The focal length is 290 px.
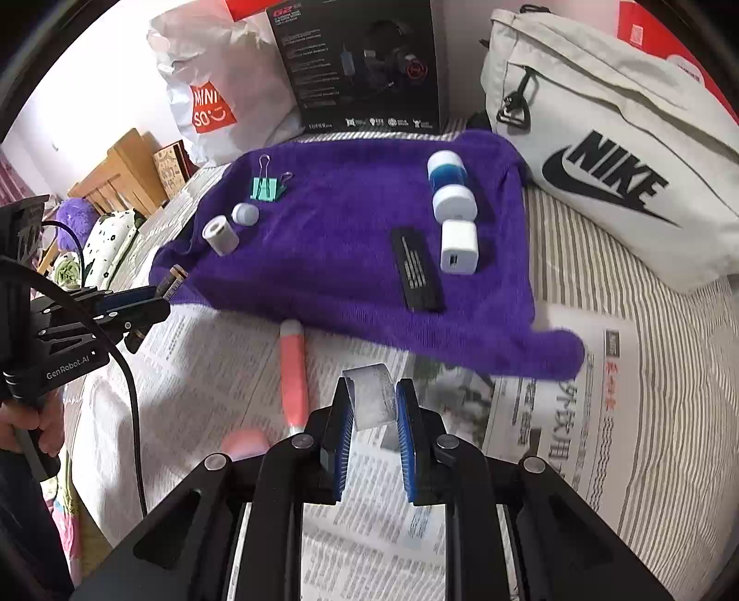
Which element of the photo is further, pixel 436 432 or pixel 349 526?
pixel 349 526

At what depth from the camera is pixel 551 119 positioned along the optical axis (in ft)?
0.561

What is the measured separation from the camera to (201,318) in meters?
0.231

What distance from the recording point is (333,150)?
283mm

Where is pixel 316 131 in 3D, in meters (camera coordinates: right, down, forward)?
(-0.092, -0.285, 0.371)

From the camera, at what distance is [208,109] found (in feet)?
0.871

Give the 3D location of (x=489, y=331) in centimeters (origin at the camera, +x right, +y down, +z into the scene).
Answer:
(6.1, 0.9, 14.3)

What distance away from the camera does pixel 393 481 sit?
0.146 metres

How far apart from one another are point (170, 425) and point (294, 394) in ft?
0.415

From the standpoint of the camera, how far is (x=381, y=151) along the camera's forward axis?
0.885 feet

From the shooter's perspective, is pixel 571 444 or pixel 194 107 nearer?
pixel 571 444

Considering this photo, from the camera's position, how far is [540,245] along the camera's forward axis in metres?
0.212

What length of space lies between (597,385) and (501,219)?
0.147 m

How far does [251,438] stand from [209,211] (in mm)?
254

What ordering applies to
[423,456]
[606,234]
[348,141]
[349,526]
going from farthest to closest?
[348,141], [606,234], [349,526], [423,456]

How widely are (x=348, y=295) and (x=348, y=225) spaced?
0.076m

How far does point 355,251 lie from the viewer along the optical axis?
0.230m

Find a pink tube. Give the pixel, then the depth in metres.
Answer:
[293, 375], 0.178 metres
